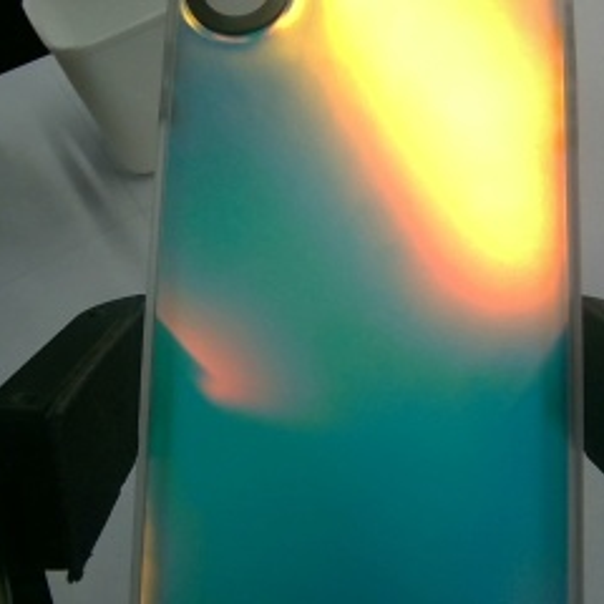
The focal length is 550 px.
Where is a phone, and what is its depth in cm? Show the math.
Pixel: (366, 313)
Edge pixels: (149, 302), (580, 302)
Size in pixels = 580 - 149 = 431 px
Real size ~ 6.4 cm
Distance from the camera = focal length * real size / size in pixels = 550 * 6.4 / 431 = 8.2 cm
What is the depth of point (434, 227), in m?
0.08
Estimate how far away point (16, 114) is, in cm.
43.2
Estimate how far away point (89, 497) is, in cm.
6.8
